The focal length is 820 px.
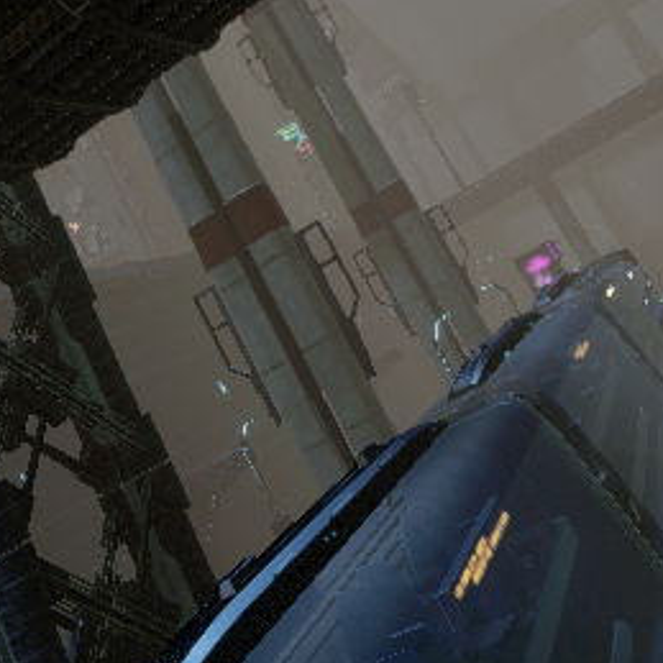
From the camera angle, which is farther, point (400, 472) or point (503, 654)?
point (400, 472)

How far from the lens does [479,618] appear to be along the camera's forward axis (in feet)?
26.8

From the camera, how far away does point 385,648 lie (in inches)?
339

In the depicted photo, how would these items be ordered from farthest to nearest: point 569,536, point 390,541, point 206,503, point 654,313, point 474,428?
point 206,503
point 654,313
point 390,541
point 474,428
point 569,536

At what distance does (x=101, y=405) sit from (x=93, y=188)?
47.9 meters

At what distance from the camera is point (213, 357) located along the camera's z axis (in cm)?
3783

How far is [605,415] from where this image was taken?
45.9 feet

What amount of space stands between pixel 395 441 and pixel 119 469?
4.15 metres

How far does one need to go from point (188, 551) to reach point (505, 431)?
4281 millimetres

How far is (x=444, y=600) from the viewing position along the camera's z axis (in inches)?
256

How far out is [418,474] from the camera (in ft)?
38.0

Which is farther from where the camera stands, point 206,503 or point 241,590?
point 206,503

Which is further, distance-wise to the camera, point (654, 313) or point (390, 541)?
point (654, 313)

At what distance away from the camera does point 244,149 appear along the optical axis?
18.0 metres

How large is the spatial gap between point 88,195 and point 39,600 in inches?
1988

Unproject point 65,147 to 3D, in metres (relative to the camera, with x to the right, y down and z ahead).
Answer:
(-3.60, -2.49, 10.62)

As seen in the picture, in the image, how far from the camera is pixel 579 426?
1356 centimetres

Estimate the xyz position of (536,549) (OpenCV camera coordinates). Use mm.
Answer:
(2226, 2249, 9965)

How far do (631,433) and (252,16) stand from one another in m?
19.1

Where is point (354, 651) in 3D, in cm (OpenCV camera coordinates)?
(19, 290, 875)

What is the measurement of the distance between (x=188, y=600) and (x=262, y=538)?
2497 cm

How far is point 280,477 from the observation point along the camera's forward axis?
38.3 meters

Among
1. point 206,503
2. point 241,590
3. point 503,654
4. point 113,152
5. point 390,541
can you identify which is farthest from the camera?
point 113,152
